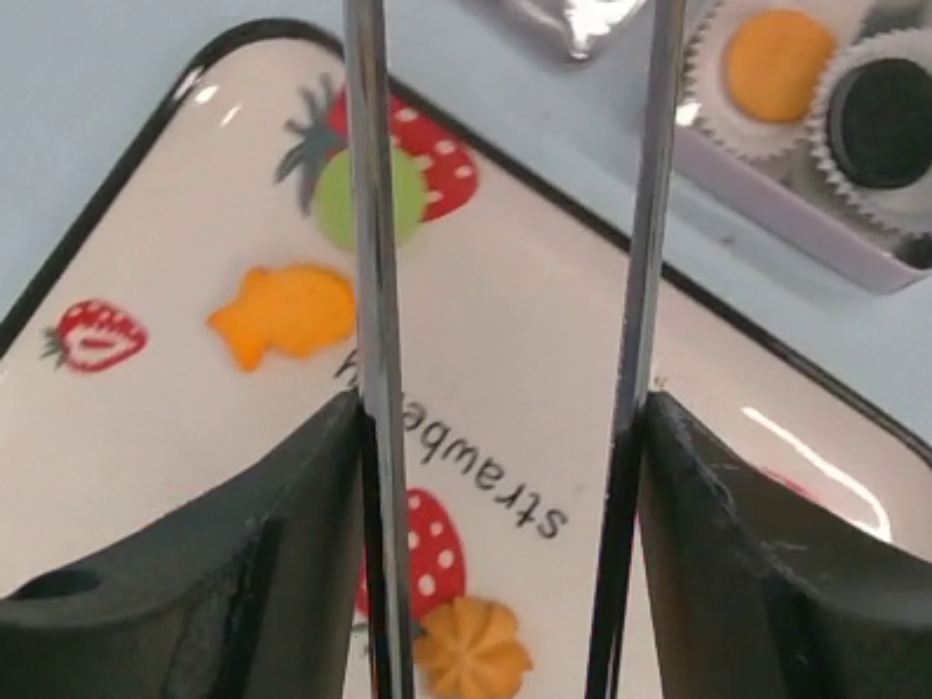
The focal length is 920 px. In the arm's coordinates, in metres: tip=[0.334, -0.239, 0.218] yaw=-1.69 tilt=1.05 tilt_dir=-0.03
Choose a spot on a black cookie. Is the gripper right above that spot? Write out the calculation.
Black cookie: at (888, 99)
Where the gripper would land: (595, 437)
Offset right in the image ≈ 0.108 m
Offset up in the image ≈ 0.116 m
Image right, in the arm's axes = (cos(yaw), sin(yaw)) = (cos(-1.69), sin(-1.69)) = (-0.119, -0.993)
Image up, in the arm's axes = (-sin(yaw), cos(yaw)) = (0.993, -0.119)
Move = offset right * image right + offset up * image up = 0.108 * (-0.119, -0.993) + 0.116 * (0.993, -0.119) = (0.102, -0.121) m
New position = tip + move = (0.334, -0.239) + (0.102, -0.121) = (0.436, -0.360) m
Distance to move = sqrt(0.102^2 + (-0.121)^2) = 0.158 m
Lined up (within 0.02 m)? 0.158 >= 0.02, so no
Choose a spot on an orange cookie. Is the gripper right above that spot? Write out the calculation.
Orange cookie: at (778, 52)
Where the gripper would land: (595, 437)
Offset right in the image ≈ 0.074 m
Offset up in the image ≈ 0.143 m
Image right, in the arm's axes = (cos(yaw), sin(yaw)) = (cos(-1.69), sin(-1.69)) = (-0.119, -0.993)
Image up, in the arm's axes = (-sin(yaw), cos(yaw)) = (0.993, -0.119)
Move = offset right * image right + offset up * image up = 0.074 * (-0.119, -0.993) + 0.143 * (0.993, -0.119) = (0.133, -0.090) m
New position = tip + move = (0.334, -0.239) + (0.133, -0.090) = (0.467, -0.329) m
Distance to move = sqrt(0.133^2 + (-0.090)^2) = 0.161 m
Lined up (within 0.02 m)? 0.161 >= 0.02, so no
